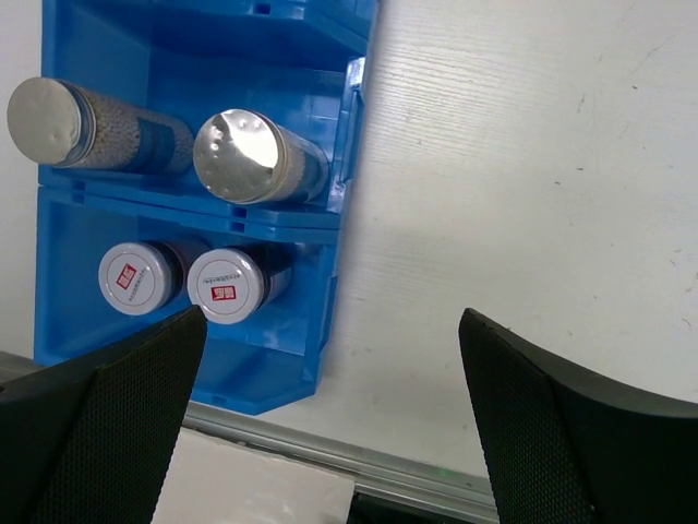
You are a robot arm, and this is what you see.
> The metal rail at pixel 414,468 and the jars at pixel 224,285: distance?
approximately 27.9 cm
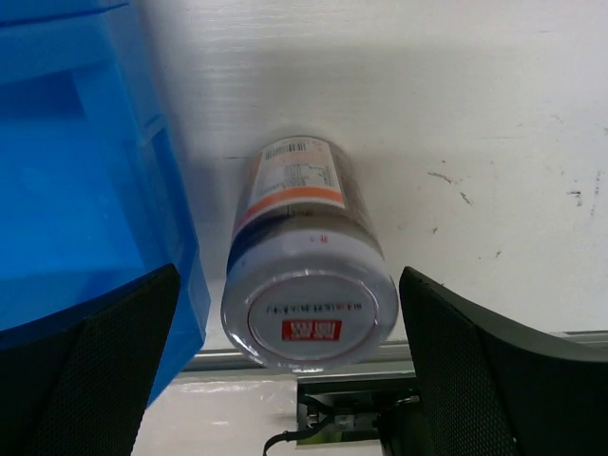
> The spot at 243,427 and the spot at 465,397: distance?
approximately 30.7 cm
